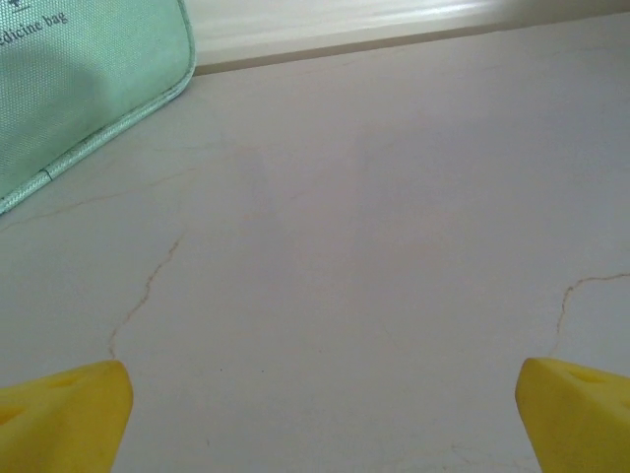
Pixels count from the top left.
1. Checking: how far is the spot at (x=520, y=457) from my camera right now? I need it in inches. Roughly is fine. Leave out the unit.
5
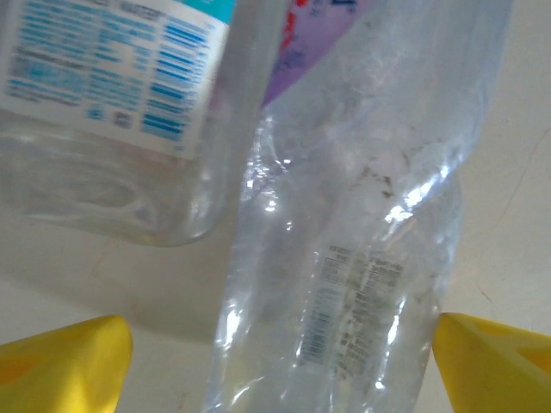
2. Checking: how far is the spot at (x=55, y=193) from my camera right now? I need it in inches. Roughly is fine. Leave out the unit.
4
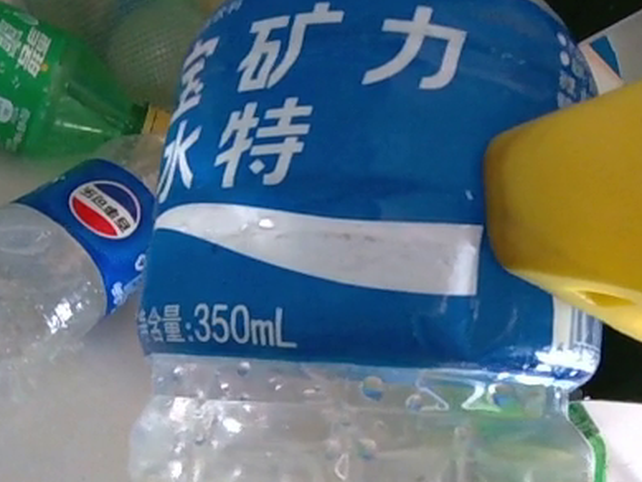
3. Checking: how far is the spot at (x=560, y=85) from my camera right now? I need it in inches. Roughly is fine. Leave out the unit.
3
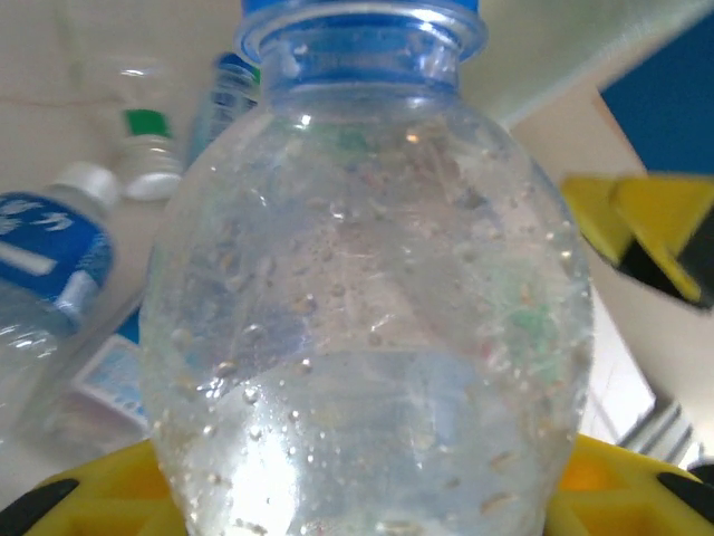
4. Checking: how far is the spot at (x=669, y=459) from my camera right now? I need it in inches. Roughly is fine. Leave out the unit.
22
